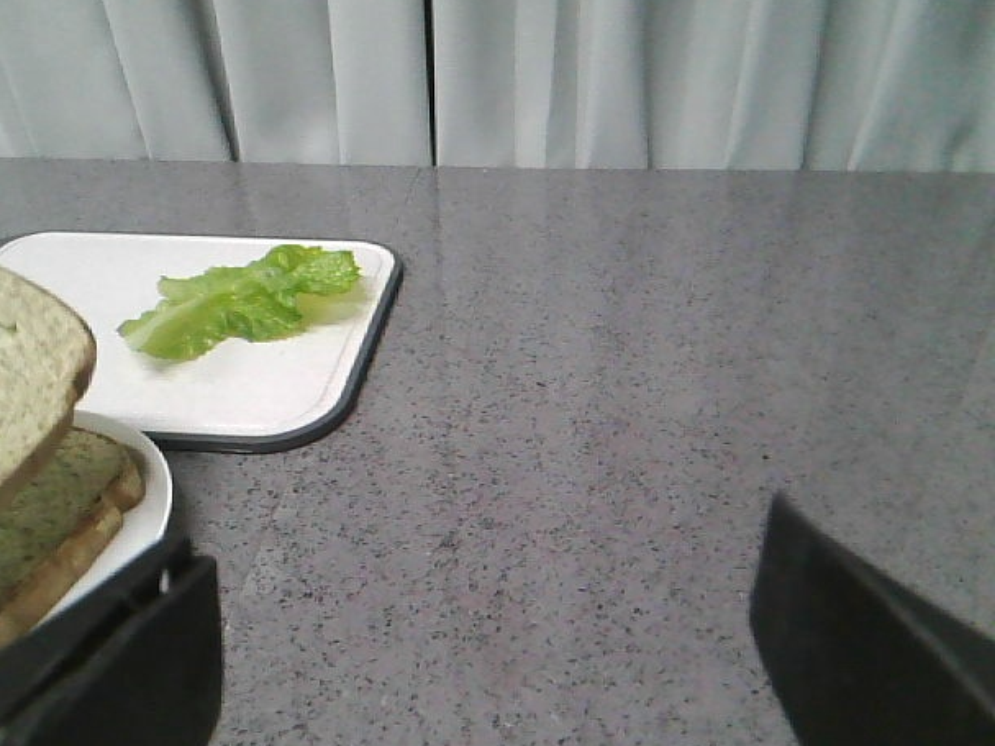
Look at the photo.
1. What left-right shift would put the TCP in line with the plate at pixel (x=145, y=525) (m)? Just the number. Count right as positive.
-0.147
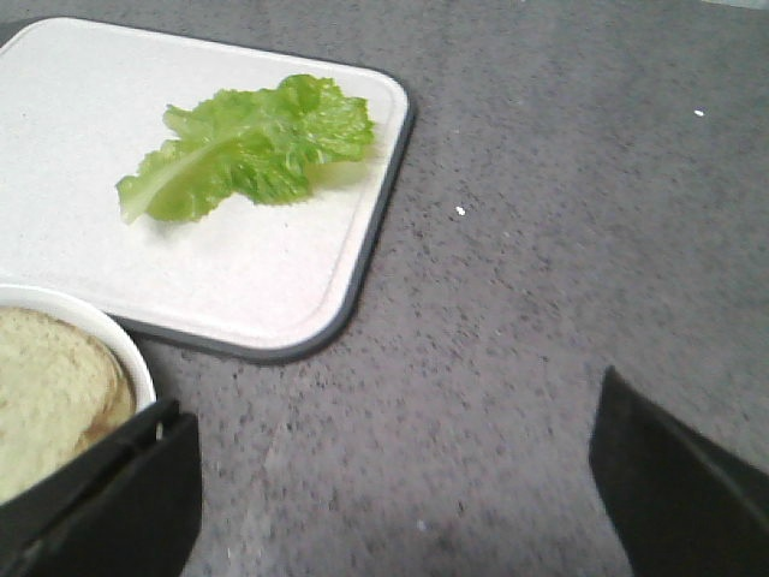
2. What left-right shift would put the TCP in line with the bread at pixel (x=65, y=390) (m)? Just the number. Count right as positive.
-0.139
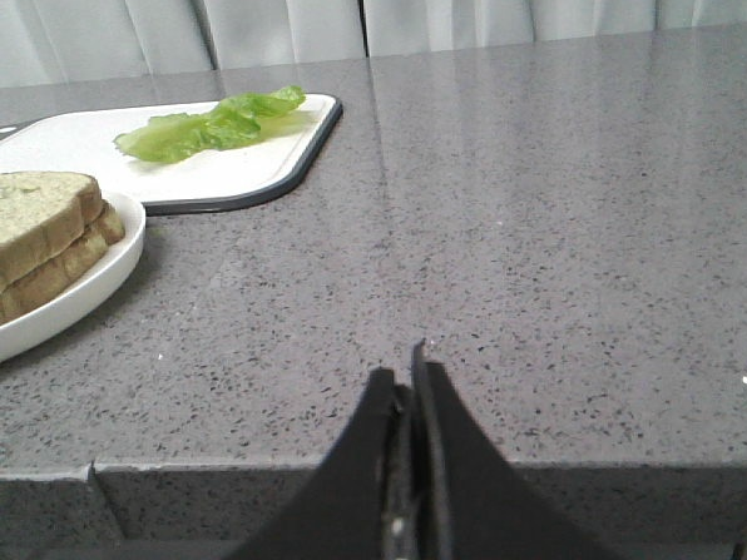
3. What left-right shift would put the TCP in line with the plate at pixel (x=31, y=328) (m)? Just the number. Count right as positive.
-0.158
